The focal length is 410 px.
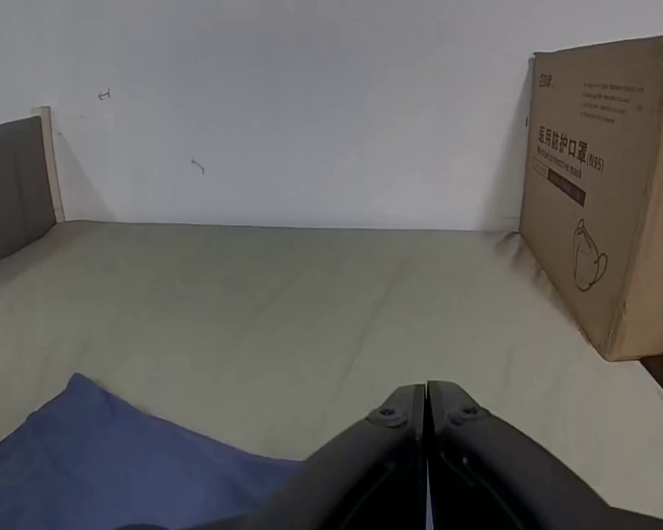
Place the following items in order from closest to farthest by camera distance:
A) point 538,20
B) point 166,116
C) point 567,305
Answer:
1. point 567,305
2. point 538,20
3. point 166,116

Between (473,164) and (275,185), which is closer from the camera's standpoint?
(473,164)

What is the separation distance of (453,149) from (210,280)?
692 millimetres

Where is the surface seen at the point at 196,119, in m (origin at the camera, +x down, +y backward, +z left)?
(-0.395, -1.113, 0.402)

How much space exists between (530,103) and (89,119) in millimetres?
1345

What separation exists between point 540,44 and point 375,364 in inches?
35.33

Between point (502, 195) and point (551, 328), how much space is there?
0.535m

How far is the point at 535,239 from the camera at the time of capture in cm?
92.7

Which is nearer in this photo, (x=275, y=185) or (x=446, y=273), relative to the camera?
(x=446, y=273)

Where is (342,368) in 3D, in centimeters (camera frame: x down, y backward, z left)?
(15.2, -60.2, -1.3)

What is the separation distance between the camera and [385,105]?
101.5 centimetres

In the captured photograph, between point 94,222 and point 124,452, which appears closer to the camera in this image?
point 124,452

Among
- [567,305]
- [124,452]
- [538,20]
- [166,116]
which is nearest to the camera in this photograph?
[124,452]

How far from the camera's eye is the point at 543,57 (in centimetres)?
81.9

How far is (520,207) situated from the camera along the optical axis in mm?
1070

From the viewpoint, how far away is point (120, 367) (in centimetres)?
61.2

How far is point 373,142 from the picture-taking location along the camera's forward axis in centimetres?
106.0

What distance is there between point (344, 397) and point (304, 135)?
0.753m

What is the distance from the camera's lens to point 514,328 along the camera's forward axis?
653 mm

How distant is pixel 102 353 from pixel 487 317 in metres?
0.667

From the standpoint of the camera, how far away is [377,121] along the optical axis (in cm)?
103.6

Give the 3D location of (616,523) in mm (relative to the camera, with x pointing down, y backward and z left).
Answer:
(43, -46, -40)

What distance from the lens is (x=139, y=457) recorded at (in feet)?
1.478
